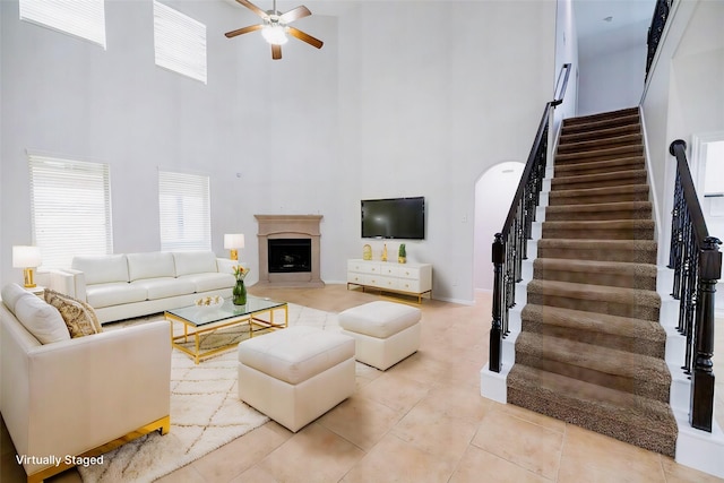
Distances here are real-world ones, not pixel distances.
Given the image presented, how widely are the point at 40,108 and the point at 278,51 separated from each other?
10.2 feet

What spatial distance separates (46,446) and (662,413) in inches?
125

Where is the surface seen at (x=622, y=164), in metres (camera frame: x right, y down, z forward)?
(3.02, -0.89, 3.77)

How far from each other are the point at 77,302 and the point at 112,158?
12.6ft

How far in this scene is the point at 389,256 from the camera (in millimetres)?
6082

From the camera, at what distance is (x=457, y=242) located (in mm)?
5262

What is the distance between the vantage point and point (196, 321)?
113 inches

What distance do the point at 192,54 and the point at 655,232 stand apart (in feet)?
22.7

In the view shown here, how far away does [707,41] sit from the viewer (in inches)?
107

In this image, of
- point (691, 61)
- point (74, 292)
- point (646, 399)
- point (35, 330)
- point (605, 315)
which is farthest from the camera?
point (74, 292)

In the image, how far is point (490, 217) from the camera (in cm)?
592

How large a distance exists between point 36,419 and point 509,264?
3.01 m

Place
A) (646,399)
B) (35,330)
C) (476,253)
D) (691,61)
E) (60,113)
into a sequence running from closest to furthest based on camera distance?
(35,330), (646,399), (691,61), (60,113), (476,253)

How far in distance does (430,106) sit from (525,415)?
15.6ft

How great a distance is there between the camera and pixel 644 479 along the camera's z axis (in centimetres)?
161

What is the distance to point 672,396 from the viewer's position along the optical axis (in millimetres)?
1913

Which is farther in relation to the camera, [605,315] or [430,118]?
[430,118]

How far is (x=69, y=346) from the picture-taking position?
157cm

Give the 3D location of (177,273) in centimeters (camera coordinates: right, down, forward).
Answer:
(-276, 47, 487)

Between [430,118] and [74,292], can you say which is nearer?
[74,292]

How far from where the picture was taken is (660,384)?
1950 mm

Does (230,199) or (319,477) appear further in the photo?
(230,199)

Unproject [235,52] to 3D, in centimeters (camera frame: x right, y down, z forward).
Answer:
(-236, -353, 608)
